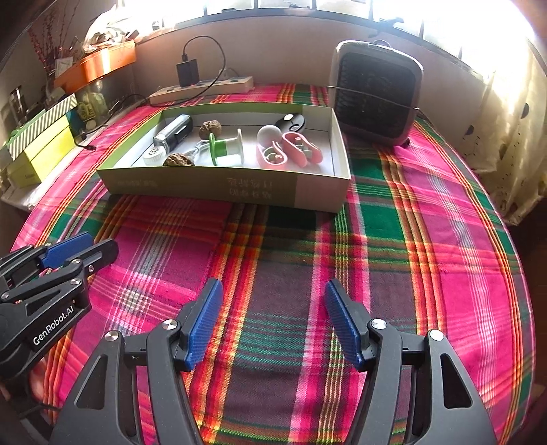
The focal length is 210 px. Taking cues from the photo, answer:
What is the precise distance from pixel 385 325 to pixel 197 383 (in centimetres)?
9.9

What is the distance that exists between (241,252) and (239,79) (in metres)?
0.420

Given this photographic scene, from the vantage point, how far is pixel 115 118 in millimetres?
390

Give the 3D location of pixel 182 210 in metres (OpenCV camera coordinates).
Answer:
(-0.075, -0.016, 0.165)

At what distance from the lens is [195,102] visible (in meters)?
0.355

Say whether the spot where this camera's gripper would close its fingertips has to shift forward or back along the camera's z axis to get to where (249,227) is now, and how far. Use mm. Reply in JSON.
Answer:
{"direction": "forward", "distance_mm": 24}

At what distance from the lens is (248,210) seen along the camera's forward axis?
164mm

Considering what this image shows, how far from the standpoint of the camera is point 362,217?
0.159 meters

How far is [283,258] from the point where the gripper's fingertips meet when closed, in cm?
2.1

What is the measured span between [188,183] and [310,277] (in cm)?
11.7

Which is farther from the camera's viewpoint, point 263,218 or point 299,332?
point 263,218

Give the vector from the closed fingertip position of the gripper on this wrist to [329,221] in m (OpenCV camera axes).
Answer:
(0.043, -0.043, 0.027)

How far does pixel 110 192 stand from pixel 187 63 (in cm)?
37.0

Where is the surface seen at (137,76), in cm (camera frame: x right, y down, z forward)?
(-41.2, -46.7, 41.3)

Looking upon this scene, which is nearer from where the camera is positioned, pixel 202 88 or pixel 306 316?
pixel 306 316

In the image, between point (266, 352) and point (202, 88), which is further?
point (202, 88)

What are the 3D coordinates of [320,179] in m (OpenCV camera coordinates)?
(0.033, -0.034, 0.138)

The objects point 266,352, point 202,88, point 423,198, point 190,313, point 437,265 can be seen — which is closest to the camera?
point 190,313

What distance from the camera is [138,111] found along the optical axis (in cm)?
38.1

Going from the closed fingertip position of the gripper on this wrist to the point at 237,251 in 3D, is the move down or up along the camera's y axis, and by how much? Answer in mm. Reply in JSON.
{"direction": "up", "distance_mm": 22}

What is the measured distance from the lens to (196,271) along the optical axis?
0.131 m

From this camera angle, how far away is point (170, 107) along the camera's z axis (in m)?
0.360

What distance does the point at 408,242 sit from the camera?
0.143 meters

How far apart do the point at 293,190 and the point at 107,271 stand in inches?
6.32

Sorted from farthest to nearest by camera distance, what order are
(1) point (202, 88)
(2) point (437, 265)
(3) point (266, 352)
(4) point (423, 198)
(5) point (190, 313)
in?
(1) point (202, 88), (4) point (423, 198), (2) point (437, 265), (3) point (266, 352), (5) point (190, 313)

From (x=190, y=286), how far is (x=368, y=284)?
11.5 cm

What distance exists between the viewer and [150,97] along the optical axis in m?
0.381
